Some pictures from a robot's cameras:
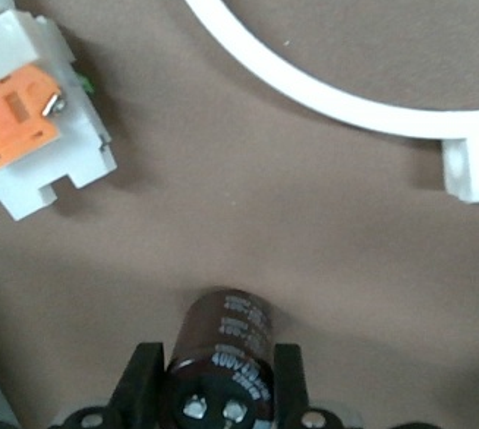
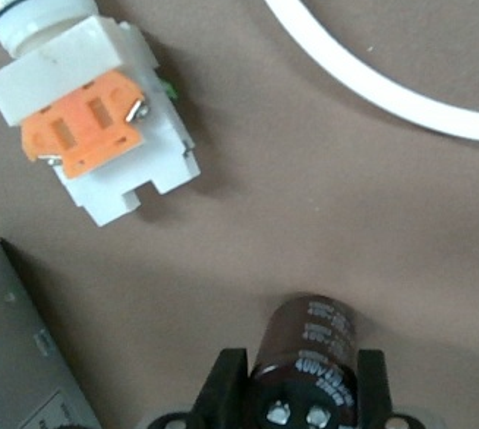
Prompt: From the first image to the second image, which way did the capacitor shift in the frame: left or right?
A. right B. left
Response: A. right

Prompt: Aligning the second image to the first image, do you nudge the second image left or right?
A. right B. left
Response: B. left

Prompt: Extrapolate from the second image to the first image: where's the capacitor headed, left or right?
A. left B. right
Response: A. left

